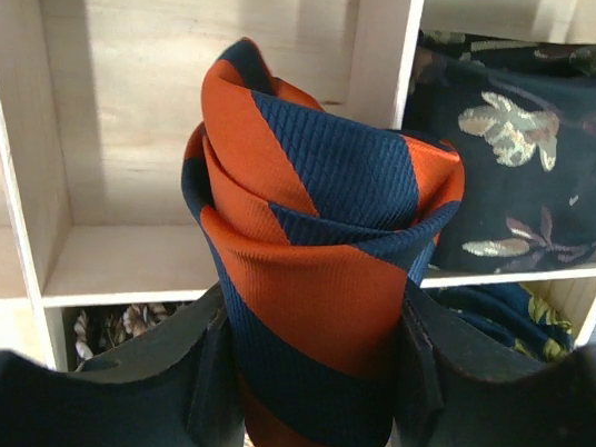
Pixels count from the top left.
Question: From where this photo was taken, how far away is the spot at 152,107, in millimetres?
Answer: 175 millimetres

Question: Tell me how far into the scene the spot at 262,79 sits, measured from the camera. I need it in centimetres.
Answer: 10.8 centimetres

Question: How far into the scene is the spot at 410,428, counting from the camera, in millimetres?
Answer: 89 millimetres

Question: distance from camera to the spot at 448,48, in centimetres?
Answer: 16.6 centimetres

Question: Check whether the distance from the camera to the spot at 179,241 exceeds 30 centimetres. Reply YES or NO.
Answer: NO

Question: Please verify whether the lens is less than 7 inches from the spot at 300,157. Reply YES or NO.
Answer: YES

